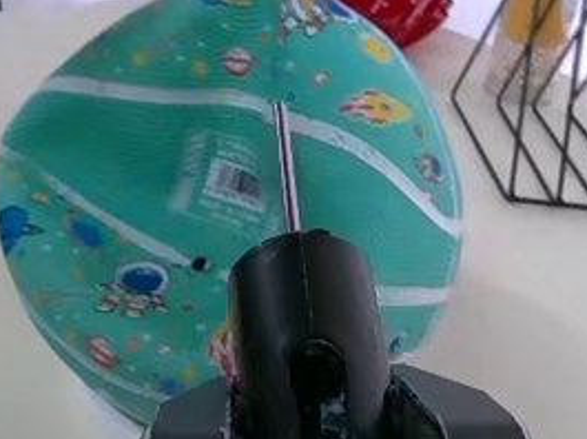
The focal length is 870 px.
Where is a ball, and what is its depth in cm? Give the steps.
Pixel: (182, 242)
Edges: (0, 247), (445, 128)
Size in the image = √((445 - 0)² + (247 - 128)²) = 461 px
Actual size ≈ 15.9 cm
Distance = focal length × actual size / size in the image = 870 × 15.9 / 461 = 30.0 cm
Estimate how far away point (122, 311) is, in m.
0.293
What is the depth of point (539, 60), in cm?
69.6
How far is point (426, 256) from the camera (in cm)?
26.9
